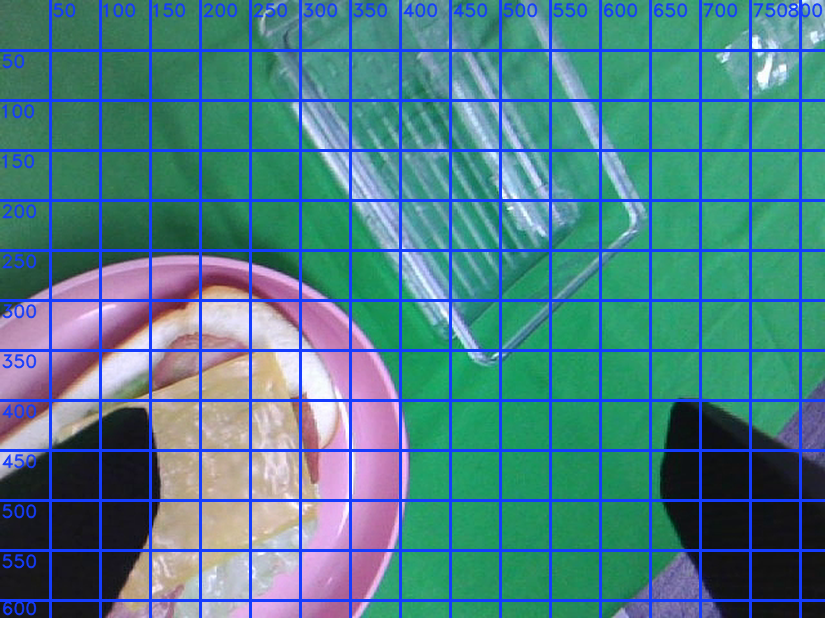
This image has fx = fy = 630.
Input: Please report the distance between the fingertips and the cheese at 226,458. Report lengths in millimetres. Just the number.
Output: 182
